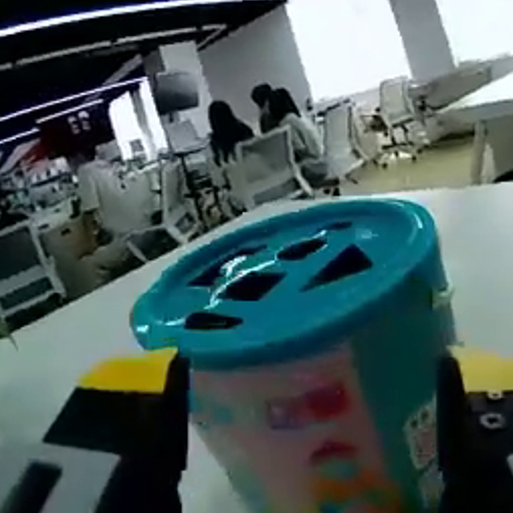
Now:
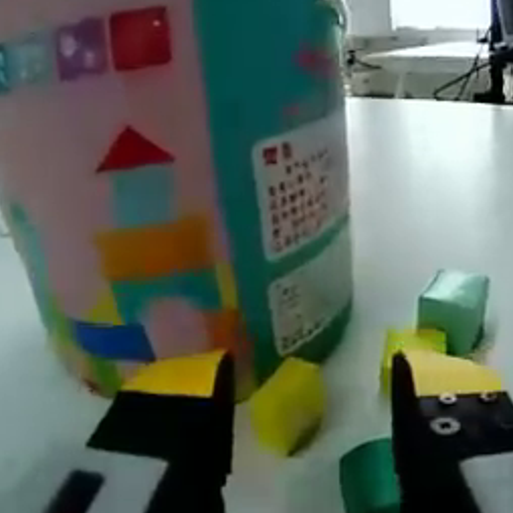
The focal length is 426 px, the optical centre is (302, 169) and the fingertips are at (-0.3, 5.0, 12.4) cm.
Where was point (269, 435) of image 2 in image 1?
out of view
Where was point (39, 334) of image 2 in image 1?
[229, 501]
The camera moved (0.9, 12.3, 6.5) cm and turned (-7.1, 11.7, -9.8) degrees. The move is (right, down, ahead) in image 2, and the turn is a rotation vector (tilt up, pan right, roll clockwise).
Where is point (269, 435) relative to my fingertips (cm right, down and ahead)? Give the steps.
Same point in image 1: out of view, so can't triangulate
Depth ≈ 14.1 cm
Right of the camera ≈ -1.3 cm
Down from the camera ≈ 10.2 cm
From the fingertips = (right, down, depth) − fingertips = (-1.3, 10.2, 14.1) − (-0.3, 5.0, 12.4) = (-1.0, 5.2, 1.7) cm
Between the fingers? no
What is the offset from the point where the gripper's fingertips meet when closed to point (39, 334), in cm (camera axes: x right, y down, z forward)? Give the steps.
Same point in image 1: (229, 501)
Lens distortion: too large to triangulate
Depth ≈ 21.5 cm
Right of the camera ≈ -16.5 cm
Down from the camera ≈ 10.3 cm
From the fingertips = (right, down, depth) − fingertips = (-16.5, 10.3, 21.5) − (-0.3, 5.0, 12.4) = (-16.2, 5.3, 9.1) cm
Between the fingers? no
